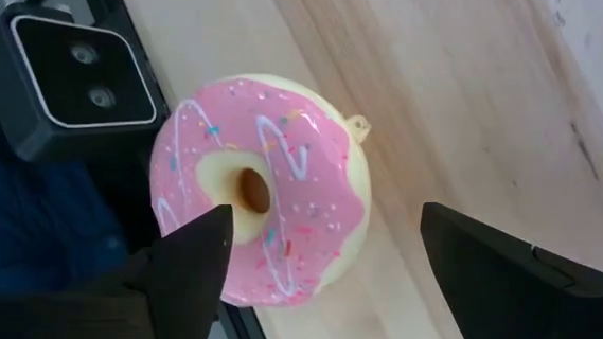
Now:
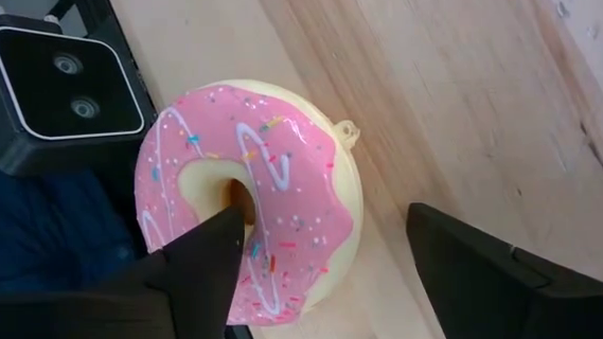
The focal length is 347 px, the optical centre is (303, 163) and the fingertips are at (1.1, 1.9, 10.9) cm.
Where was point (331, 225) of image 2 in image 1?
[345, 212]
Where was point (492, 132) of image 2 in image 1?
[489, 128]
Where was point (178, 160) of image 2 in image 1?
[197, 150]
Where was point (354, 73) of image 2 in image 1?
[363, 70]
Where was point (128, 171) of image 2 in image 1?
[139, 161]
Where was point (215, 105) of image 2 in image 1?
[235, 98]
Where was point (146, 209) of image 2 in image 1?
[162, 196]
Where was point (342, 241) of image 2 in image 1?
[354, 226]
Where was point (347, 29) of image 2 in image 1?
[357, 27]
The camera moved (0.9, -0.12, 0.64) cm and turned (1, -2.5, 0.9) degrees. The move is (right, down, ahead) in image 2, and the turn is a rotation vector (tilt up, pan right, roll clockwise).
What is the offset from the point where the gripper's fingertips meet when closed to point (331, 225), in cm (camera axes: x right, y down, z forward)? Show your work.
In image 1: (345, 212)
Lens distortion: small
Without the rotation = (345, 212) rotated by (-1, 2.5, -0.9) degrees = (361, 218)
Parallax in x = 361 − 331 = 30 px
Pixels from centre = 361 − 303 = 58 px
Depth = (focal length × move right − pixels from centre × move ahead) ÷ parallax = (347 × 0.9 − 58 × 0.64) ÷ 30 = (312.3 − 37.12) ÷ 30 = 275.18 ÷ 30 = 9.2 cm
Right of the camera = (x − centre x) × depth ÷ focal length = (331 − 303) × 9.2 ÷ 347 = 0.7 cm
Down from the camera = (y − centre y) × depth ÷ focal length = (225 − 163) × 9.2 ÷ 347 = 1.6 cm
Offset = (right, down, depth) − fingertips = (0.7, 1.6, 9.2) − (1.1, 1.9, 10.9) = (-0.4, -0.3, -1.7) cm
Would closing now pinch that exact spot? yes
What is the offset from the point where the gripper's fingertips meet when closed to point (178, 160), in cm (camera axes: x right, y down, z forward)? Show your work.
In image 1: (197, 150)
Lens distortion: small
Without the rotation = (197, 150) rotated by (-1, 2.5, -0.9) degrees = (213, 158)
Parallax in x = 213 − 178 = 35 px
Pixels from centre = 213 − 303 = -90 px
Depth = (focal length × move right − pixels from centre × move ahead) ÷ parallax = (347 × 0.9 − (-90) × 0.64) ÷ 35 = (312.3 − (-57.6)) ÷ 35 = 369.9 ÷ 35 = 10.6 cm
Right of the camera = (x − centre x) × depth ÷ focal length = (178 − 303) × 10.6 ÷ 347 = -3.8 cm
Down from the camera = (y − centre y) × depth ÷ focal length = (160 − 163) × 10.6 ÷ 347 = -0.1 cm
Offset = (right, down, depth) − fingertips = (-3.8, -0.1, 10.6) − (1.1, 1.9, 10.9) = (-4.9, -2.0, -0.3) cm
Would closing now pinch that exact spot? no
